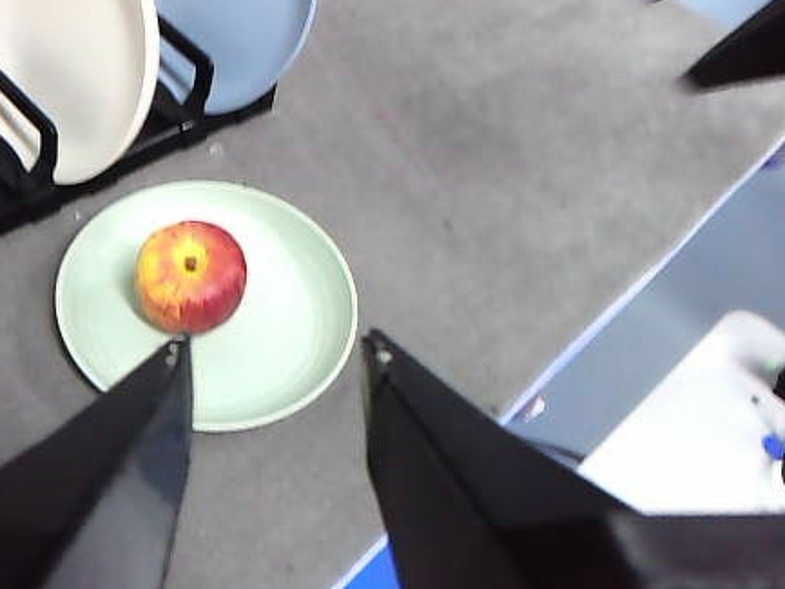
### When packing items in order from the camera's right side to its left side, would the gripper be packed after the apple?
no

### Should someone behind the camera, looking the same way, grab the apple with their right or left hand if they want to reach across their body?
right

